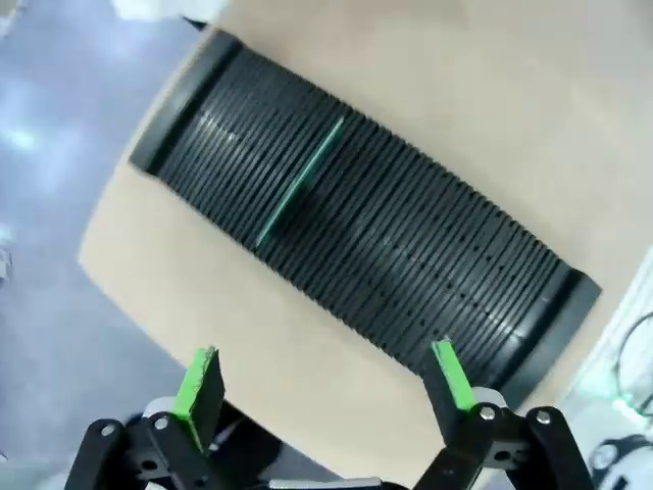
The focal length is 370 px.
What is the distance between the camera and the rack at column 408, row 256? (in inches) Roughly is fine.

Around 13 inches.

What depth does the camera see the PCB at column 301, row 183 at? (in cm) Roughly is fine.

About 35 centimetres from the camera.

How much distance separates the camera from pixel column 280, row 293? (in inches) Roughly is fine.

Around 15 inches.

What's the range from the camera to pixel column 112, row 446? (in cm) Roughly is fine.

I'd estimate 8 centimetres.

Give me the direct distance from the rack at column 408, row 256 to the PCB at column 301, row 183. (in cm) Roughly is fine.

I'd say 12 centimetres.

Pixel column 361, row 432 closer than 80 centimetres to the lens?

Yes

